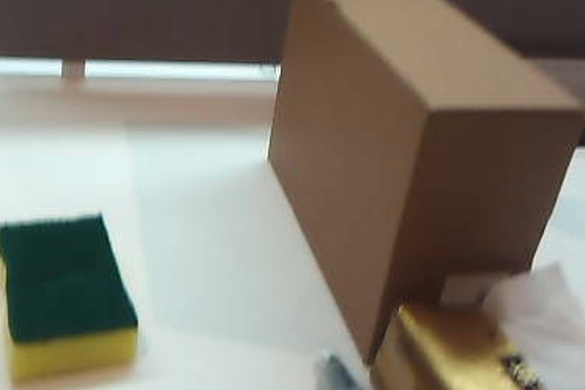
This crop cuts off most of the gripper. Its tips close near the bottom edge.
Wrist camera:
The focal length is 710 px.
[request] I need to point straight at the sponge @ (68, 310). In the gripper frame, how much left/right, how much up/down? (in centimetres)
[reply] left 7.3 / down 22.1
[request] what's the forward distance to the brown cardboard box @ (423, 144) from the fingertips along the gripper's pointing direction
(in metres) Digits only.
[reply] 0.244
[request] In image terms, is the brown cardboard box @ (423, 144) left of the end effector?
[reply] No.
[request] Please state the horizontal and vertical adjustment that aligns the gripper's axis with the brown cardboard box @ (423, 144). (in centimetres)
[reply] right 11.5 / down 12.0
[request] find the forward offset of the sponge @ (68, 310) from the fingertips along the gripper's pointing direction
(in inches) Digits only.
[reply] 9.0
